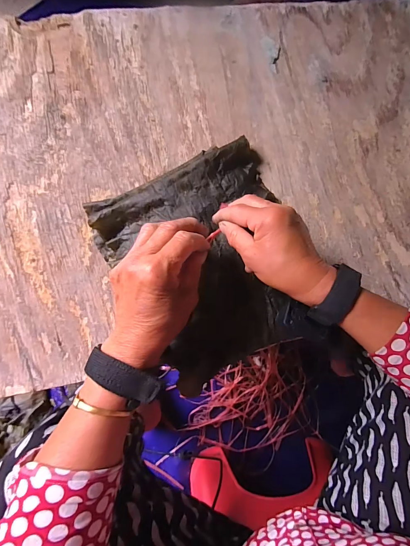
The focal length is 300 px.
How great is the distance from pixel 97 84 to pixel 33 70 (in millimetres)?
75

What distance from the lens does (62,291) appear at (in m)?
0.369

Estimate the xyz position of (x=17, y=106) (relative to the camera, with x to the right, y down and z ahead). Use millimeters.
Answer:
(-215, -199, 395)

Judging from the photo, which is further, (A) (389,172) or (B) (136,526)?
(A) (389,172)

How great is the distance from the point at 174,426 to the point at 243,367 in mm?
210

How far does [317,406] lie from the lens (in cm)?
70.5

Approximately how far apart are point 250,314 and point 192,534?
0.916ft

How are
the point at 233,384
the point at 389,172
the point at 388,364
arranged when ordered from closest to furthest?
the point at 388,364 → the point at 389,172 → the point at 233,384

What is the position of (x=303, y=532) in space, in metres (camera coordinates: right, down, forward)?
(0.109, 0.277, 0.302)

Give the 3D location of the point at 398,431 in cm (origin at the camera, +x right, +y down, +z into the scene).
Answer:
(23.7, 19.1, 32.6)

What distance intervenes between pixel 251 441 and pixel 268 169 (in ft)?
2.070

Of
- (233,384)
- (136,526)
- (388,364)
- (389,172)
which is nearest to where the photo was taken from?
(388,364)

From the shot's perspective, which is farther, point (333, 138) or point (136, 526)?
point (333, 138)

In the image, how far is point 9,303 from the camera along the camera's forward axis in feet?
1.216

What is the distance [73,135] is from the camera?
0.390 meters

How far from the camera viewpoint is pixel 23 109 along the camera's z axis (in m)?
0.396

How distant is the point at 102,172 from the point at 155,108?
106 mm

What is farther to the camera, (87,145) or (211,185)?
(87,145)

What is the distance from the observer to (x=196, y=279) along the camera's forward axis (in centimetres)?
28.8

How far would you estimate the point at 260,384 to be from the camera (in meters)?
0.706

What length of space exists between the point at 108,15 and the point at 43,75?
0.115m

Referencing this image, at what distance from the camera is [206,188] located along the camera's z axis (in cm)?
35.0

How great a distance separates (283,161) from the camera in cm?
37.6
